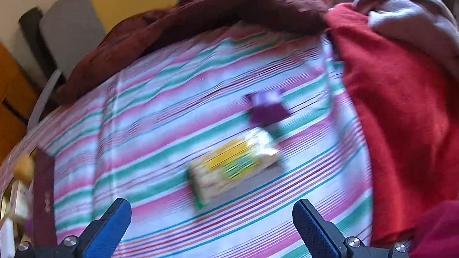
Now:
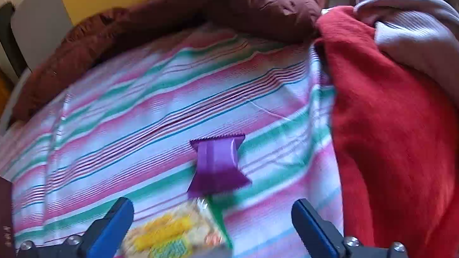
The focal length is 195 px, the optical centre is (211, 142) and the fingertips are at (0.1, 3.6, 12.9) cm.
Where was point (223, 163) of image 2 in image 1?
[274, 102]
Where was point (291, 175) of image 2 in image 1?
[320, 115]
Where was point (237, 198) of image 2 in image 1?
[283, 132]
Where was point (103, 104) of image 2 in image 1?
[161, 79]
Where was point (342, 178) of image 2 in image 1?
[356, 111]
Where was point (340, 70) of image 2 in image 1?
[344, 45]
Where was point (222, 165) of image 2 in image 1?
[273, 103]
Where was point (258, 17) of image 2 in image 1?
[280, 15]
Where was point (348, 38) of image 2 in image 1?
[348, 24]
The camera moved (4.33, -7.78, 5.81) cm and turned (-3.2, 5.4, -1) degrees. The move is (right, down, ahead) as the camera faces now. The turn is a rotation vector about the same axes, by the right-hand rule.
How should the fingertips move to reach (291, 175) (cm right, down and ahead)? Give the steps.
Same point in image 1: (320, 115)
Lens distortion: too large to triangulate
Estimated depth ≈ 17.5 cm
Right of the camera ≈ 7.7 cm
Down from the camera ≈ 3.1 cm
Offset = (right, down, depth) − fingertips = (7.7, 3.1, 17.5) − (0.1, 3.6, 12.9) = (7.6, -0.5, 4.6) cm
Between the fingers? no
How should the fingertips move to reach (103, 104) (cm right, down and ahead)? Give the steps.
Same point in image 1: (161, 79)
Lens distortion: large, but it mostly cancels out here
Without the rotation = (161, 79) rotated by (3.2, -5.4, 1) degrees = (141, 64)
Shift in y = 64 − 104 = -40 px
Pixels from centre = 64 − 142 = -78 px
Depth = (focal length × move down − pixels from centre × move ahead) ÷ shift = (195 × (-7.78) − (-78) × 5.81) ÷ (-40) = (-1517.1 − (-453.18)) ÷ (-40) = -1063.92 ÷ (-40) = 26.6 cm
Right of the camera ≈ -16.8 cm
Down from the camera ≈ -6.1 cm
Offset = (right, down, depth) − fingertips = (-16.8, -6.1, 26.6) − (0.1, 3.6, 12.9) = (-16.9, -9.7, 13.7) cm
Between the fingers? no
